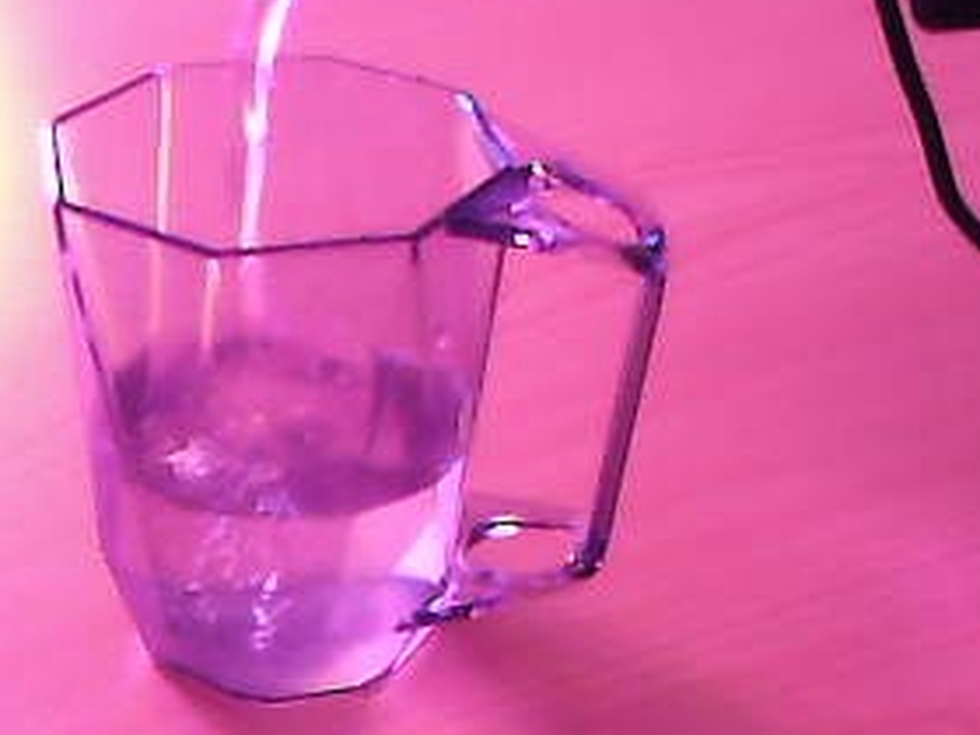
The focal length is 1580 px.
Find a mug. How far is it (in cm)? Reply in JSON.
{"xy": [285, 250], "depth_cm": 24.0}
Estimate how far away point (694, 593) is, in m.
0.338
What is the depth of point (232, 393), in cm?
26.2
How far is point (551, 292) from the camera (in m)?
0.446
